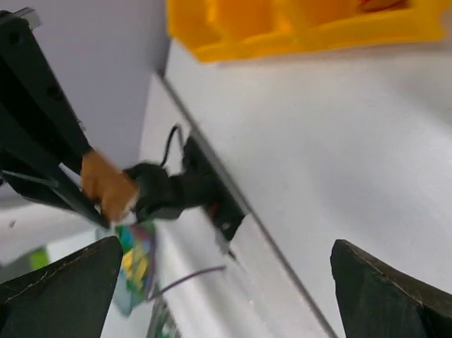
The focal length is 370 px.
If the arm reached for the image centre instead of the tray at (305, 19), which way would it be off from the tray at (305, 19), left or right?
=> left
If I poke the held lego at (109, 186) on its right side, will it slide toward the centre of the photo?
=> no
